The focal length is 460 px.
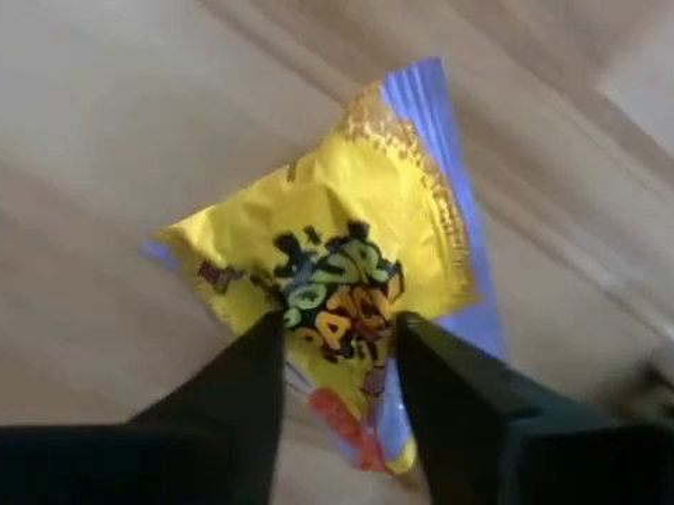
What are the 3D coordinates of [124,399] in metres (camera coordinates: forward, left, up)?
(0.124, 0.060, -0.042)

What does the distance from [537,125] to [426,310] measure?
45 millimetres

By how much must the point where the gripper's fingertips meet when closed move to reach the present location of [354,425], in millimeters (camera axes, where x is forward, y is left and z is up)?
(8, -2, -26)

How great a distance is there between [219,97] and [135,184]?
27 millimetres

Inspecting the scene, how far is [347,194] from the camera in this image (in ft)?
0.276

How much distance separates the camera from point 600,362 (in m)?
0.126

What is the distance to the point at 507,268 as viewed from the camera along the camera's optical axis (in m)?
0.112

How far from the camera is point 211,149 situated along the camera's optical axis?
9.6 cm

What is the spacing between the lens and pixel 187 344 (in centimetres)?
11.7

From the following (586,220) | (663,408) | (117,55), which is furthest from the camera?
(663,408)

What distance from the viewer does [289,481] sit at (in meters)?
0.141

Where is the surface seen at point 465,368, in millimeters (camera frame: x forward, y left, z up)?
(77, -21, -19)

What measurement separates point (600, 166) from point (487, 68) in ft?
0.112

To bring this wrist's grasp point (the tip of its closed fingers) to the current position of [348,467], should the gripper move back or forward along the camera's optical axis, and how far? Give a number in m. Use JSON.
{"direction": "forward", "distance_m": 0.030}

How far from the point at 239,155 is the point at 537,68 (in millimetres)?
63

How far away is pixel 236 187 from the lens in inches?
3.93

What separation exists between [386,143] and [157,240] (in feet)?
0.185

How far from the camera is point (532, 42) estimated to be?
0.091 metres

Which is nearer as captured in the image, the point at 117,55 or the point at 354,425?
the point at 117,55

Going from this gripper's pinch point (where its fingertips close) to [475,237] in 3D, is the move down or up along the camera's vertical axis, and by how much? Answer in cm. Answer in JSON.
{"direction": "up", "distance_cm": 2.2}

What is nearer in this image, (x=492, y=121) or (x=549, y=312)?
(x=492, y=121)

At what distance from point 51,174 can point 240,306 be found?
2.01 inches

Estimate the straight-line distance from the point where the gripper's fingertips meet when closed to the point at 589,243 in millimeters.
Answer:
60

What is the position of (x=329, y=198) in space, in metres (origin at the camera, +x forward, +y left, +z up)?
(0.085, 0.002, 0.010)

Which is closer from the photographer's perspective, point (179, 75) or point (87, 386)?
point (179, 75)

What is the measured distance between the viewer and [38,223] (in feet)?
0.329

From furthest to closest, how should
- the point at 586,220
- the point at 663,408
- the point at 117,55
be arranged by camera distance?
the point at 663,408 → the point at 586,220 → the point at 117,55
